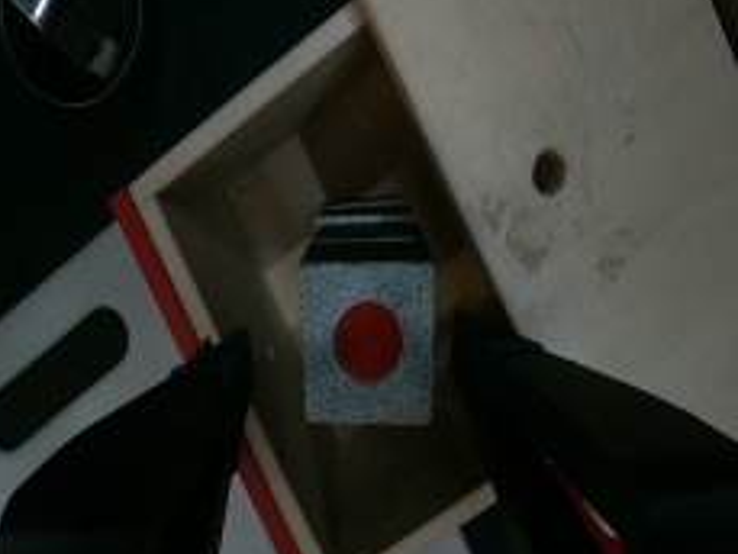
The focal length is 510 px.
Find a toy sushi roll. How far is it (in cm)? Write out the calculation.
Pixel: (369, 333)
Opposite edges: (304, 310), (433, 310)
Size in the image = 433 − 304 = 129 px
Actual size ≈ 3.4 cm
Distance = focal length × actual size ÷ size in the image = 510 × 3.4 ÷ 129 = 13.4 cm
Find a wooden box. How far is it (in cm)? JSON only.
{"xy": [365, 149], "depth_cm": 25.3}
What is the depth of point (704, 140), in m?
0.140
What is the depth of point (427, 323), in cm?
13.4
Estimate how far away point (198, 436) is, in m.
0.097
